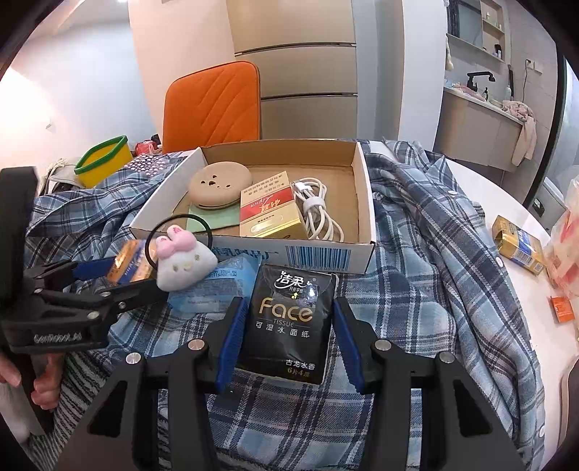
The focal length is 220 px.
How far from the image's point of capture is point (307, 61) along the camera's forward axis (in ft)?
2.286

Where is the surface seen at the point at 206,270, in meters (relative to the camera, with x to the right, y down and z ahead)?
(-0.059, 0.019, 0.151)

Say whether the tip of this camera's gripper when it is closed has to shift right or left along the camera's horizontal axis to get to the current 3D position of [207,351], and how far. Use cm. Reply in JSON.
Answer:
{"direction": "left", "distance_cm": 3.2}

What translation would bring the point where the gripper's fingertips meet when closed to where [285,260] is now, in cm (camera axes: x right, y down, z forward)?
(-0.4, -2.3, 5.1)

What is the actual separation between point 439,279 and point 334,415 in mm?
138

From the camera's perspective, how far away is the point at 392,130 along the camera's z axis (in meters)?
1.044

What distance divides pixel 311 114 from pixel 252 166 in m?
0.763

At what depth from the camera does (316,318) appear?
0.111 metres

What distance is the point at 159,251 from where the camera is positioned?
0.135m

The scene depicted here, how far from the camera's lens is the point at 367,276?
171mm

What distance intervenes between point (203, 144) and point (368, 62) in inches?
50.19

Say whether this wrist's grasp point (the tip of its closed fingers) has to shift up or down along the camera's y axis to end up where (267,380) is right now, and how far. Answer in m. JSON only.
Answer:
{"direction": "down", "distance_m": 0.053}

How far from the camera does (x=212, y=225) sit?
234 mm

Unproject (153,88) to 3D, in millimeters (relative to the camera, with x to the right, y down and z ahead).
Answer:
(-1026, -1176, 1129)

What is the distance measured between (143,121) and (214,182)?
3.346 metres

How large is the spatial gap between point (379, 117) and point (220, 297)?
1510mm

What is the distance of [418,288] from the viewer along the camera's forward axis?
15.6 centimetres

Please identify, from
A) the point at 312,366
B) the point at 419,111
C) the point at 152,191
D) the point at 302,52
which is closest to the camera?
the point at 312,366

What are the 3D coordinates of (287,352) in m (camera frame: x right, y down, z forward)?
(-0.001, 0.054, 0.102)

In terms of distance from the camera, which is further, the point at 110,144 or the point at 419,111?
the point at 419,111

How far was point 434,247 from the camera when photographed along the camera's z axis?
0.588 feet

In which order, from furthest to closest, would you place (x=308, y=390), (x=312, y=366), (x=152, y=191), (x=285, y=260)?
(x=152, y=191) > (x=285, y=260) > (x=308, y=390) > (x=312, y=366)

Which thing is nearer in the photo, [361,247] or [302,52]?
[361,247]

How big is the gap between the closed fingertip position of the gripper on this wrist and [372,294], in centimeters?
6.8

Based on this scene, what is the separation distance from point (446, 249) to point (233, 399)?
20.9 cm

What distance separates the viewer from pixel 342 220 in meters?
0.226

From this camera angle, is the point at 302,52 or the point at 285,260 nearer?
the point at 285,260
